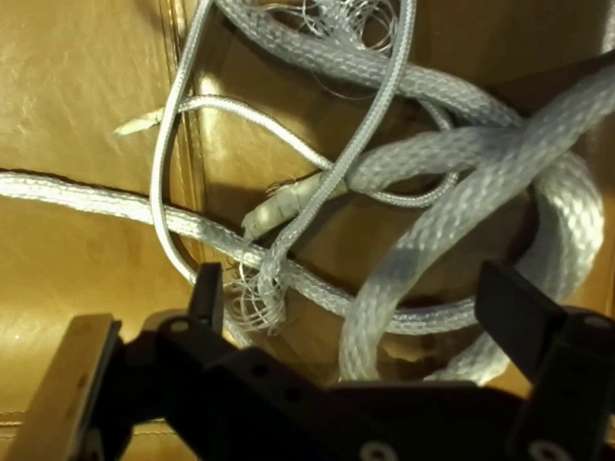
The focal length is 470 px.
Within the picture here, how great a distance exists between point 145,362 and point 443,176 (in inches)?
6.71

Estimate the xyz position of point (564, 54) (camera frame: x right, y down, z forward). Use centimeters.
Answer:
(11.1, -7.7, 21.5)

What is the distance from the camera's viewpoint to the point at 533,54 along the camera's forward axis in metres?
0.216

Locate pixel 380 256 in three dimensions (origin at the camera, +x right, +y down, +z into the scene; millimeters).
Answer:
(37, 13, 247)

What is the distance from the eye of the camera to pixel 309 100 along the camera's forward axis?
22.7cm

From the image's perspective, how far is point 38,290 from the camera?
259mm

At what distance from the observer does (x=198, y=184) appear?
0.791ft

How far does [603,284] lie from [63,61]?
289 millimetres

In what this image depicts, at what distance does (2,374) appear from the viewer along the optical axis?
26.7cm

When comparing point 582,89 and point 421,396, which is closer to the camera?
point 421,396

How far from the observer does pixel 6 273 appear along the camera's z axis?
256 millimetres

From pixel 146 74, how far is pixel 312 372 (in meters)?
0.181

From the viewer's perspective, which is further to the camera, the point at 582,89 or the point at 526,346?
the point at 582,89

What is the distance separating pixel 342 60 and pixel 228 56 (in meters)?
0.054

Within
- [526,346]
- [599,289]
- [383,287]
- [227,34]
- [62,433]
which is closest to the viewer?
[62,433]

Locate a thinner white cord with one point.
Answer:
(364, 132)

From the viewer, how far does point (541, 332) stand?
127 mm

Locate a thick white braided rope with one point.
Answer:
(492,178)

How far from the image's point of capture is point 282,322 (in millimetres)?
260
